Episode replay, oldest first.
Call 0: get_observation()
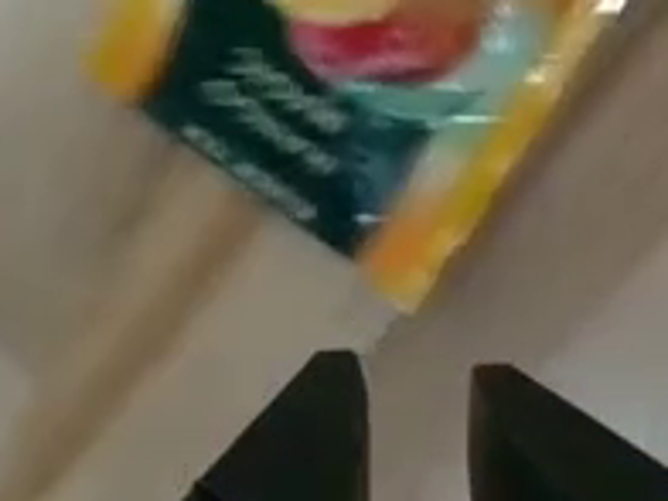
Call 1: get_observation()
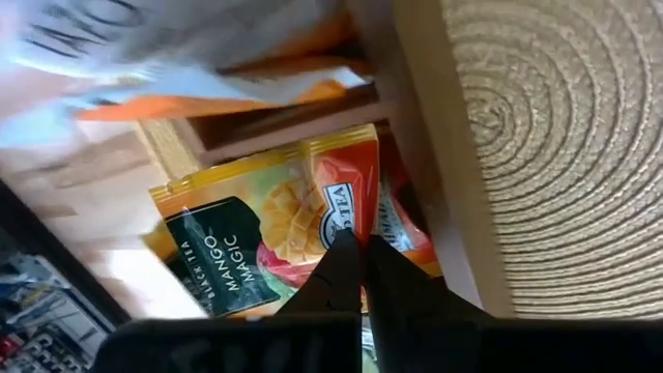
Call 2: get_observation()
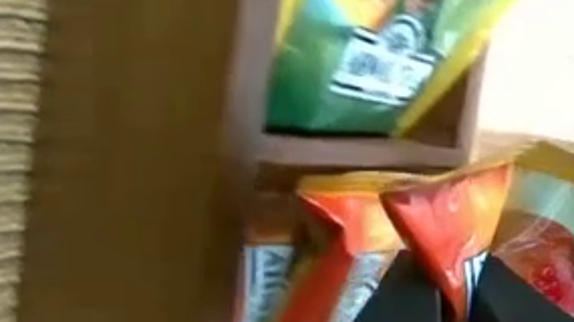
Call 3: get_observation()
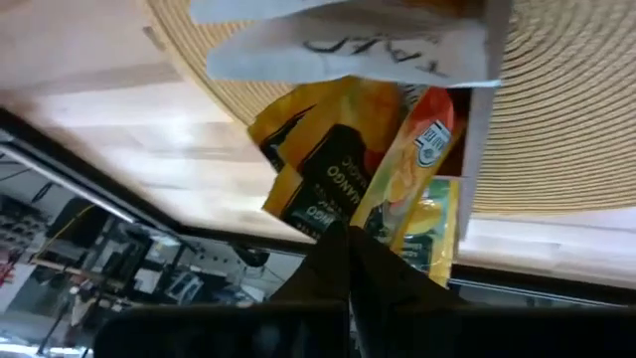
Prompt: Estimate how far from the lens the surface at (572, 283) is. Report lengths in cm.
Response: 33.5

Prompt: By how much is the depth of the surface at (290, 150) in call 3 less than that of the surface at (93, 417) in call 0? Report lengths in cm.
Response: 9.7

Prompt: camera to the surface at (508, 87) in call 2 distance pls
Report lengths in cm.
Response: 31.3

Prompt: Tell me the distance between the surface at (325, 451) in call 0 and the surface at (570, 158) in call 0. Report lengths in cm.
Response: 11.0

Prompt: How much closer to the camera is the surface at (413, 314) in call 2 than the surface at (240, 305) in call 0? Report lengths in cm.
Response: 13.1

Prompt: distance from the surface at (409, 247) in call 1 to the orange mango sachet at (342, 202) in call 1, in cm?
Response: 3.4

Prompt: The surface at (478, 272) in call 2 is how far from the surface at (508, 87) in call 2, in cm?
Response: 24.1

